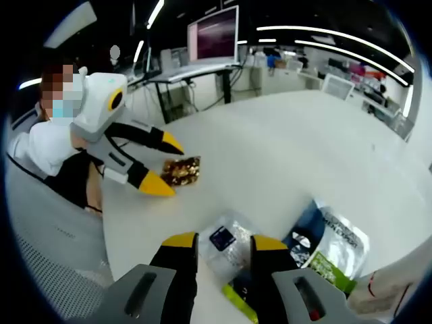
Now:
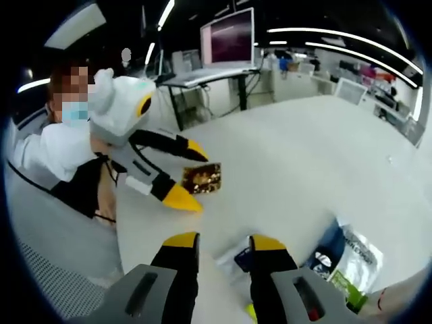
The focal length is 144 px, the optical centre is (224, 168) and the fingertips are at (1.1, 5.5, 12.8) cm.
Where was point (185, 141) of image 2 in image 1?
[161, 133]
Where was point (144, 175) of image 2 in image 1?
[119, 165]
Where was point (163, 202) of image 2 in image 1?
[139, 189]
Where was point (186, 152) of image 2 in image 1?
[162, 144]
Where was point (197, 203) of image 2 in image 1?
[174, 189]
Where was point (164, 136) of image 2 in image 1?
[138, 128]
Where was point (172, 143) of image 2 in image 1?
[146, 135]
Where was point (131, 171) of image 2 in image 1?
[107, 163]
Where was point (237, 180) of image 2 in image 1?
[216, 169]
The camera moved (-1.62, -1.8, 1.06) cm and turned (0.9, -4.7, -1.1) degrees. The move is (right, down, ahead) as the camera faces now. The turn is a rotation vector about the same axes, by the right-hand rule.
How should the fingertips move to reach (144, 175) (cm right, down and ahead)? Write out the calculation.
Match in image 1: (119, 165)
Lens distortion: too large to triangulate
Depth by eye: about 14.4 cm
Right of the camera: about -9.0 cm
Down from the camera: about 0.7 cm
From the fingertips = (right, down, depth) - fingertips = (-9.0, 0.7, 14.4) - (1.1, 5.5, 12.8) = (-10.1, -4.8, 1.6) cm
Is that point where the fingertips would close? no
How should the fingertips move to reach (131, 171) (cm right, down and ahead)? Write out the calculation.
Match in image 1: (107, 163)
Lens distortion: too large to triangulate
Depth by eye: about 13.7 cm
Right of the camera: about -10.5 cm
Down from the camera: about 0.3 cm
From the fingertips = (right, down, depth) - fingertips = (-10.5, 0.3, 13.7) - (1.1, 5.5, 12.8) = (-11.6, -5.2, 0.9) cm
Is that point where the fingertips would close? no
